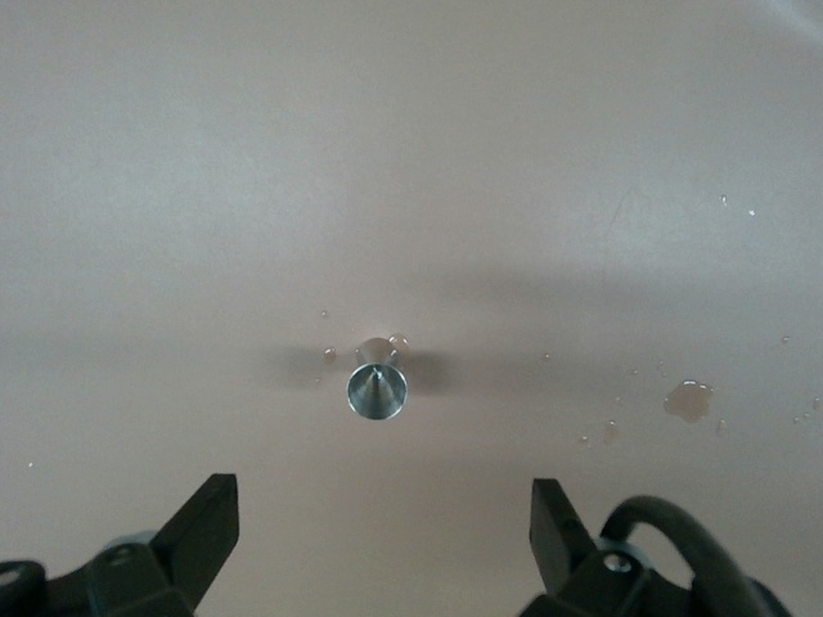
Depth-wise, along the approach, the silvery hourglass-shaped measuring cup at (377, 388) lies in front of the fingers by 9 in.
